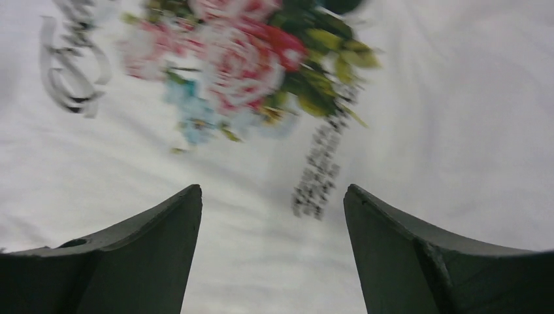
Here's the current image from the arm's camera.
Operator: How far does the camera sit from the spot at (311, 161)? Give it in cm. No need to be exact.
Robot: 22
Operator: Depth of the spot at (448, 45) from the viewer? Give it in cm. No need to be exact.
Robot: 21
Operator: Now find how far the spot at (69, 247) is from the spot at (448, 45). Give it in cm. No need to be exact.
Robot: 25
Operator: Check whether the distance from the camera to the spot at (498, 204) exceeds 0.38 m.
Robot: No
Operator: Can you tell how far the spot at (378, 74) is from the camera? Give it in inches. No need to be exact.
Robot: 8
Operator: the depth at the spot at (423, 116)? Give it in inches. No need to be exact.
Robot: 8
